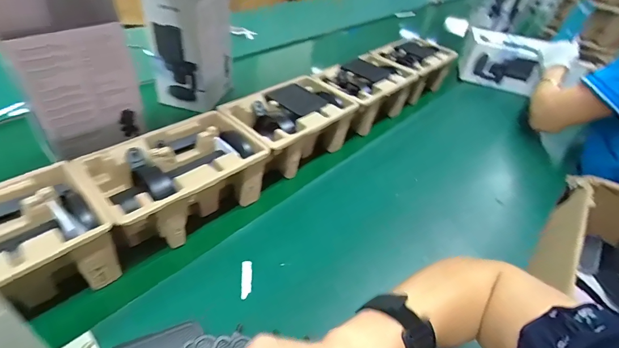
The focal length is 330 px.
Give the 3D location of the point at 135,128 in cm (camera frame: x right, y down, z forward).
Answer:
(-31.0, -8.0, 59.6)

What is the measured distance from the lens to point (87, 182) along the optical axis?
0.41 meters

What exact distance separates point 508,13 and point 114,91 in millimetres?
1580

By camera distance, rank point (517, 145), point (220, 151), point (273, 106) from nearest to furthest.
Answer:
point (220, 151)
point (273, 106)
point (517, 145)

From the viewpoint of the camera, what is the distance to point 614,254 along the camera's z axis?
61.7 centimetres

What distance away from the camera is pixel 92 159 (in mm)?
445

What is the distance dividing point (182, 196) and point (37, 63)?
28.9cm

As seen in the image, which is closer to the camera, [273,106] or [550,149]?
[273,106]

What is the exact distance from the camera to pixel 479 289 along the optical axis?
0.32 m

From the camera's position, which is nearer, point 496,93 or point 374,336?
point 374,336

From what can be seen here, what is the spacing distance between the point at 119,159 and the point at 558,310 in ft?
1.67

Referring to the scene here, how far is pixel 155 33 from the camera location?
66.3 centimetres

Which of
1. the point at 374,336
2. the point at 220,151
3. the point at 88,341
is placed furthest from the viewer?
the point at 220,151

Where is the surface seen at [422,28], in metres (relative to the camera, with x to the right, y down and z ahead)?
(0.694, -0.892, 2.051)

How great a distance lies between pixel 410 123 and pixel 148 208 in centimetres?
59.4

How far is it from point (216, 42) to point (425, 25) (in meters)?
1.66

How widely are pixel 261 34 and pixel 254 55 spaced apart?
11.88 inches

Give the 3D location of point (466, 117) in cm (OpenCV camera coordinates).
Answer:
(40.0, -14.3, 85.0)

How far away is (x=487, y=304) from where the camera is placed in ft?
1.02

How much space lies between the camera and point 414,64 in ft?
2.83

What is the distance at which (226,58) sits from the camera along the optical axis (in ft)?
2.58

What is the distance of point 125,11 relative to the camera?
713 millimetres

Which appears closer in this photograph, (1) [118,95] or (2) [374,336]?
(2) [374,336]
